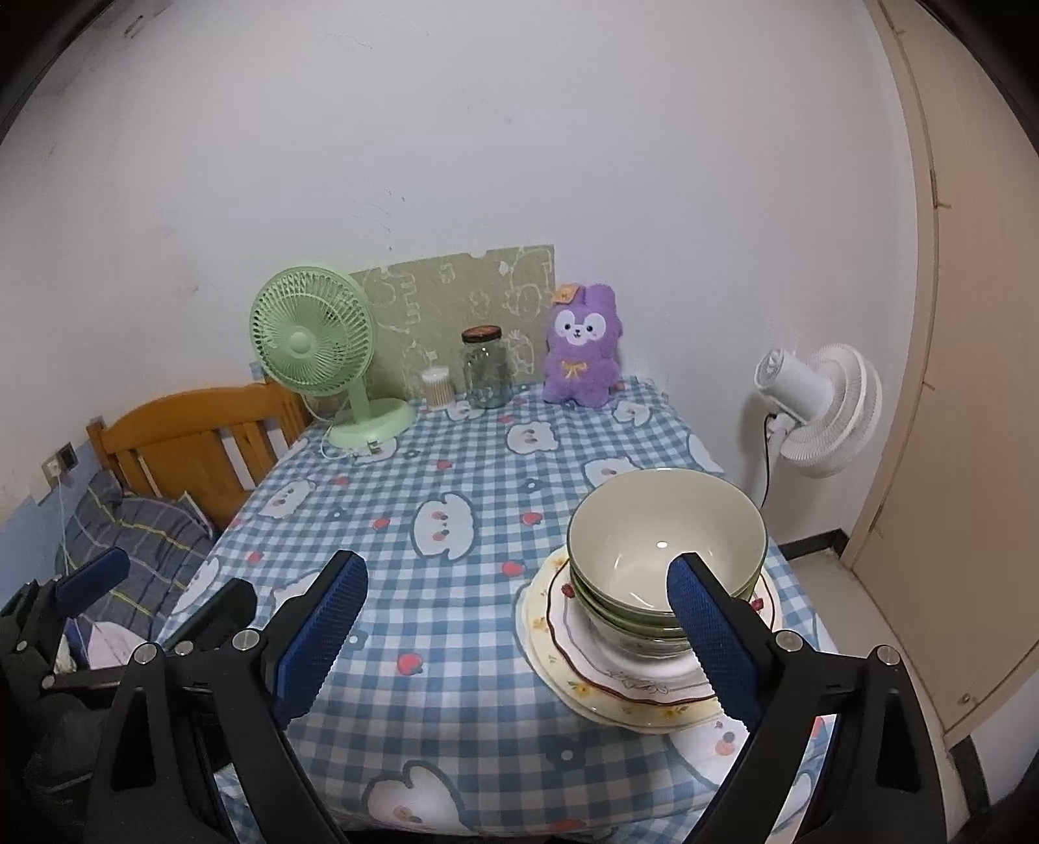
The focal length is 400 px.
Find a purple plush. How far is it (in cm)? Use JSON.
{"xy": [582, 371], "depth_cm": 66.4}
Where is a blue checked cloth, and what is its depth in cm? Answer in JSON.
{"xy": [430, 728], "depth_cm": 24.3}
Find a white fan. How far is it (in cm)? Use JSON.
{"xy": [828, 397], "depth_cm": 59.7}
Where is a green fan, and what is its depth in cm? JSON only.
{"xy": [312, 326], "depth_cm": 50.2}
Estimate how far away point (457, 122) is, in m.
0.540
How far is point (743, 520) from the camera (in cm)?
23.0
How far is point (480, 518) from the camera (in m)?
0.463
